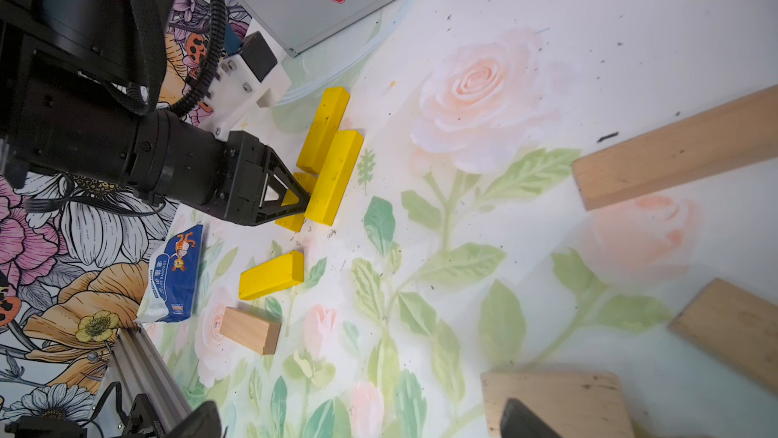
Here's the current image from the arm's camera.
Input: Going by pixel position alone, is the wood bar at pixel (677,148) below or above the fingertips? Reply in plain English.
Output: In the shot, the wood bar at pixel (677,148) is above the fingertips.
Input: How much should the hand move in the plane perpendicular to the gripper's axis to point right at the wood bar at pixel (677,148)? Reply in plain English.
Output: Pointing the fingers straight at the wood bar at pixel (677,148) calls for a shift of 15.3 cm to the right and 6.5 cm up.
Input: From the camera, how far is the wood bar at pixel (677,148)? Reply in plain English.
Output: From the viewpoint of this photo, the wood bar at pixel (677,148) is 13.9 cm away.
